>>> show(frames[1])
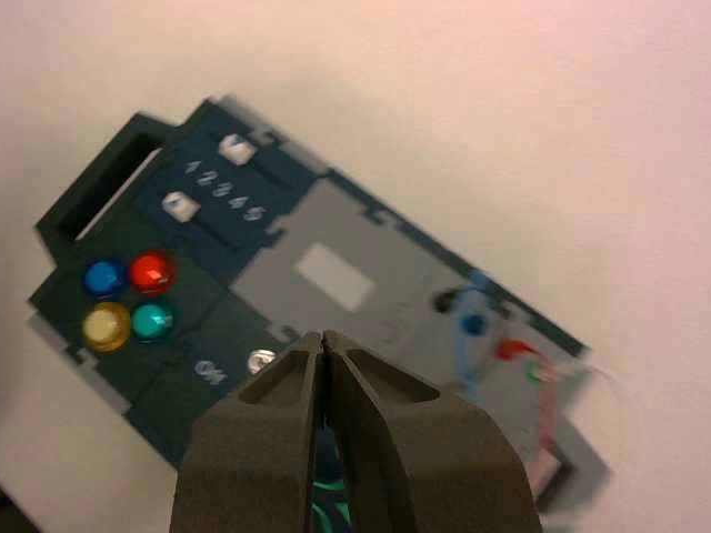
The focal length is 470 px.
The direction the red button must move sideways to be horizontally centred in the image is right.
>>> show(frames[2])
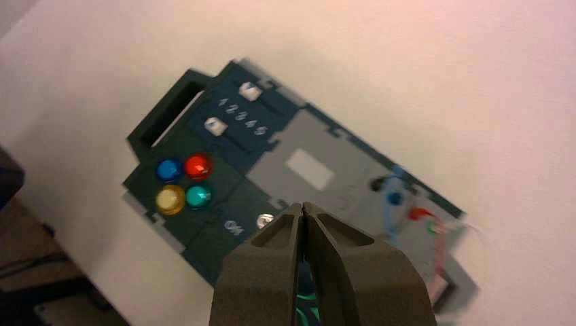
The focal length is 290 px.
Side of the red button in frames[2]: left.
